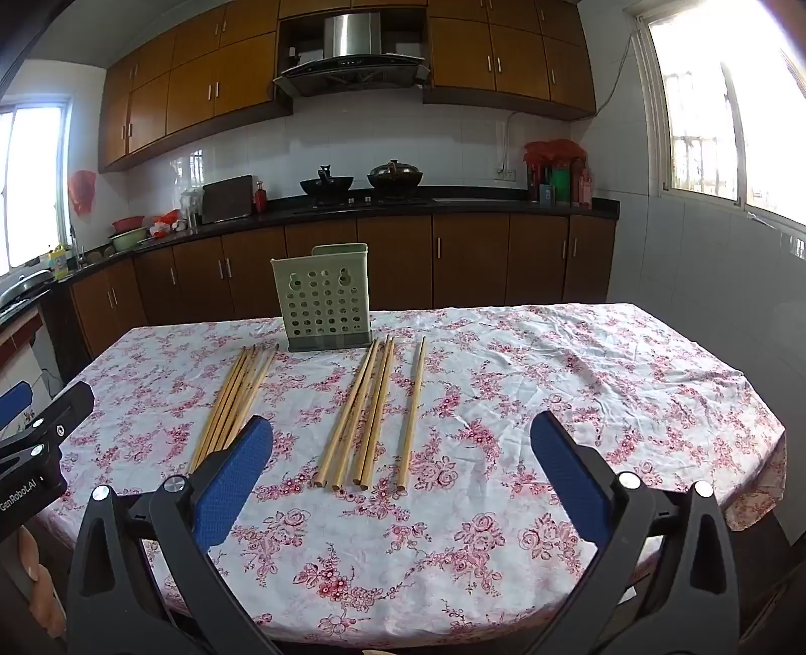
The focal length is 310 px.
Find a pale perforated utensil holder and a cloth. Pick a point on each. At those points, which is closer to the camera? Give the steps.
Pale perforated utensil holder: at (323, 289), depth ≈ 41.3 cm
Cloth: at (474, 553), depth ≈ 17.3 cm
Comparison: 17.3 < 41.3
Closer to the camera: cloth
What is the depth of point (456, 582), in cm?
15.4
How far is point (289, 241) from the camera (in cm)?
147.6
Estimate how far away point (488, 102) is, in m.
1.573
